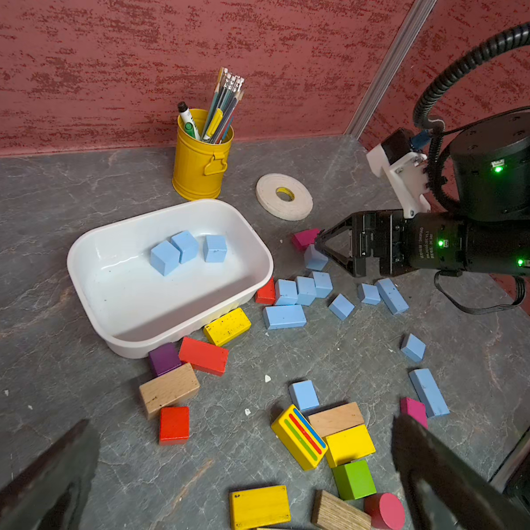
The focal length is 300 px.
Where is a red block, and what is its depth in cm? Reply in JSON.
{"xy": [206, 356], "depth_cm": 37.2}
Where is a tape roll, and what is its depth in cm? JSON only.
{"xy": [291, 210], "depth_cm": 59.2}
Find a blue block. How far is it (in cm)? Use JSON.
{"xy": [426, 389], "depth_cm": 43.1}
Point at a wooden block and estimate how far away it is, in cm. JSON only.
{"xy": [173, 387], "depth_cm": 32.6}
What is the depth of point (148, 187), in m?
0.53
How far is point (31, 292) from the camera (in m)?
0.37
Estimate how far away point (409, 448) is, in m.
0.09
